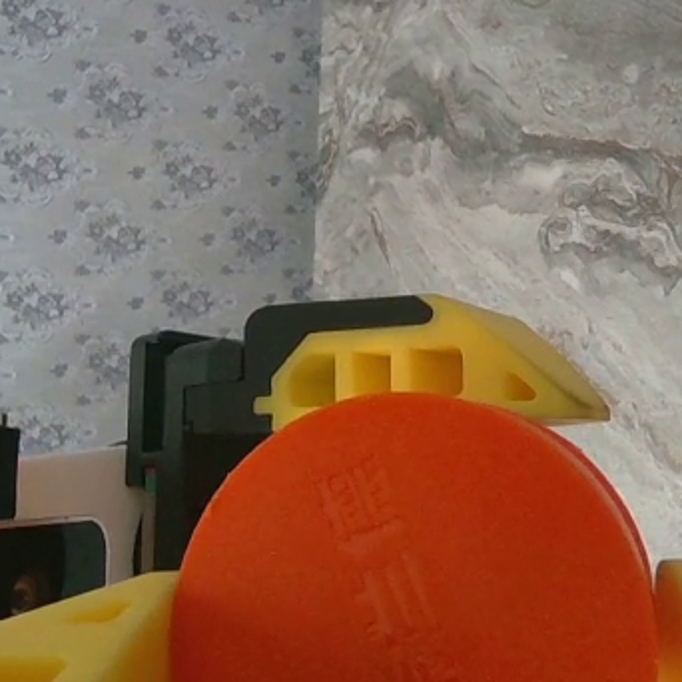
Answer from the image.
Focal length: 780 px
- fingertips → the cap located at (415, 609): 0.6 in.
